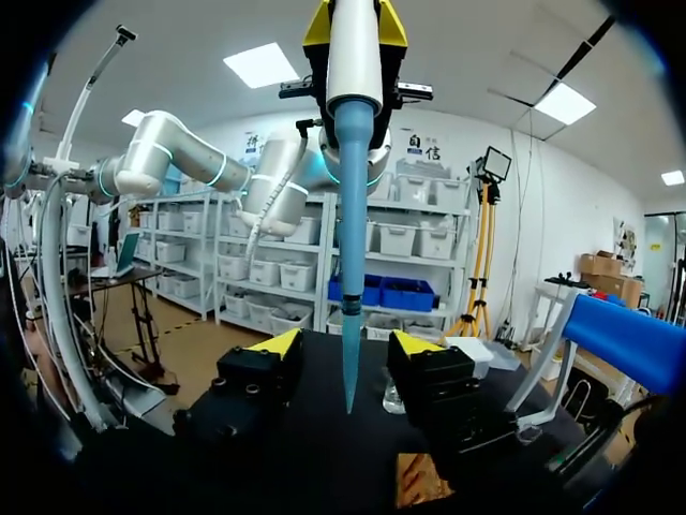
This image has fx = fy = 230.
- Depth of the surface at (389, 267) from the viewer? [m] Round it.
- Looks like 2.29 metres.
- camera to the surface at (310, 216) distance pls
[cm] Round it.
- Approximately 225 centimetres.
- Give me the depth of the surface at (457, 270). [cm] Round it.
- 205 centimetres from the camera.
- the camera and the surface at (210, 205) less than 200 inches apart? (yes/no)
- yes
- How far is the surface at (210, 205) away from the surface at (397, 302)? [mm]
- It's about 2267 millimetres.
